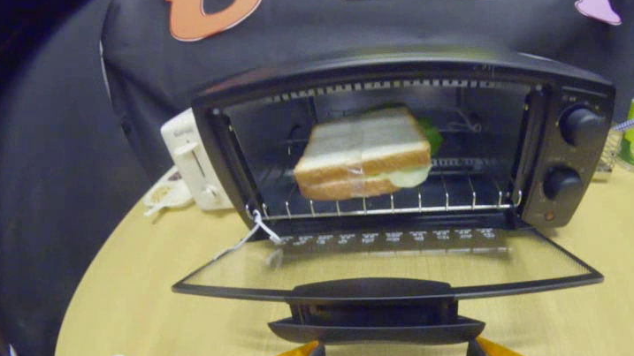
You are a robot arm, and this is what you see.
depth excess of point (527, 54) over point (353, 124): 20 cm
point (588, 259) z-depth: 17 cm
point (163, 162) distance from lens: 78 cm
